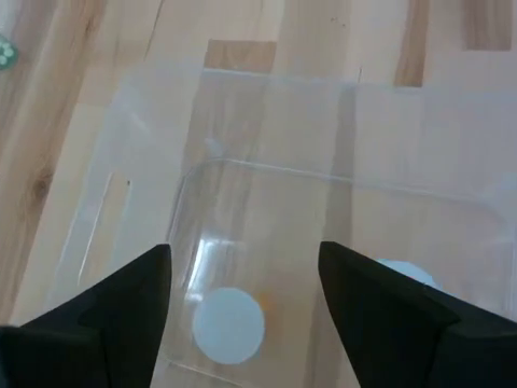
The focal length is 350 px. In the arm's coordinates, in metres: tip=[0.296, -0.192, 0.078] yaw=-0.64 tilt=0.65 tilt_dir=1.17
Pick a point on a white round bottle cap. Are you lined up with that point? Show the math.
White round bottle cap: at (227, 327)
Spot straight below the gripper: (257, 276)
Error right in the image ~ -0.008 m
Error up in the image ~ -0.022 m
Image right, in the arm's axes = (cos(yaw), sin(yaw)) = (cos(-0.64), sin(-0.64)) = (0.802, -0.597)
Image up, in the arm's axes = (-sin(yaw), cos(yaw)) = (0.597, 0.802)
Move = error right * image right + error up * image up = -0.008 * (0.802, -0.597) + (-0.022) * (0.597, 0.802) = (-0.020, -0.013) m
New position = tip + move = (0.296, -0.192) + (-0.020, -0.013) = (0.276, -0.205) m
Distance to move = sqrt((-0.020)**2 + (-0.013)**2) = 0.024 m
Lined up (within 0.02 m)? 0.024 >= 0.02, so no
